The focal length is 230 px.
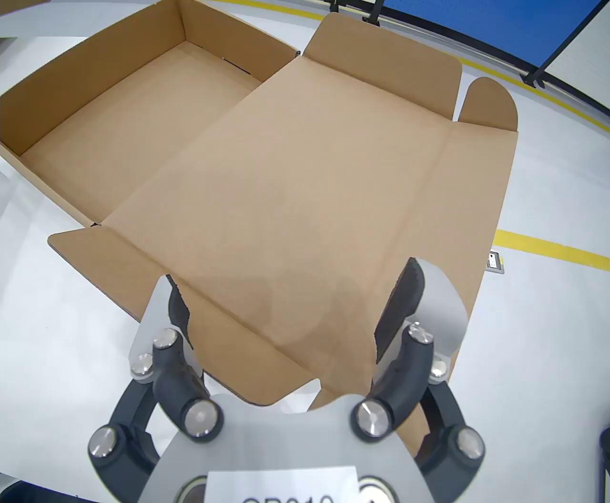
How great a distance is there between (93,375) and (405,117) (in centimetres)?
38.1

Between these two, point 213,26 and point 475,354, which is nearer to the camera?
point 213,26

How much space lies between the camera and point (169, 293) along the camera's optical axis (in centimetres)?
9.8

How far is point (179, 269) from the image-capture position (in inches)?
6.29

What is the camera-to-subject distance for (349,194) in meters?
0.192

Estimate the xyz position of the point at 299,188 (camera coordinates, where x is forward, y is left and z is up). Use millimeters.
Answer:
(193, -1, 47)

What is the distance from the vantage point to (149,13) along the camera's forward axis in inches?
10.71

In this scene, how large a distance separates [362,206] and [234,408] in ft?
0.553

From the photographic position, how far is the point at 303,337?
0.150 metres

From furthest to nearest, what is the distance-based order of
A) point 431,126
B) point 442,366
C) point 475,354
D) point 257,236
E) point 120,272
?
point 475,354 → point 431,126 → point 257,236 → point 120,272 → point 442,366

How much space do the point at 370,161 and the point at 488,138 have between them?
0.460 feet

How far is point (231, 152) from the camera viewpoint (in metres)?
0.201

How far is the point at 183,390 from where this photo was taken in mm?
63

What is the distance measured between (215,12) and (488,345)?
81.8cm

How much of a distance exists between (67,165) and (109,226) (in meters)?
0.158

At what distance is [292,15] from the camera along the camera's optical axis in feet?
3.928

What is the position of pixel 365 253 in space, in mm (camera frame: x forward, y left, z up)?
(177, -52, -7)

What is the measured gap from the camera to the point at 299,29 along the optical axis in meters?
1.140

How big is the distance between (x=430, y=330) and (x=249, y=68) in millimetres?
394

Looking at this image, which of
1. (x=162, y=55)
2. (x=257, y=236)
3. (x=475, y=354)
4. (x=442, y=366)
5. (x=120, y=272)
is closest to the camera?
(x=442, y=366)

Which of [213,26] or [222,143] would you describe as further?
[213,26]

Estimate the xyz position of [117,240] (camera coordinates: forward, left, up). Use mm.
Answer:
(161, 130, 3)
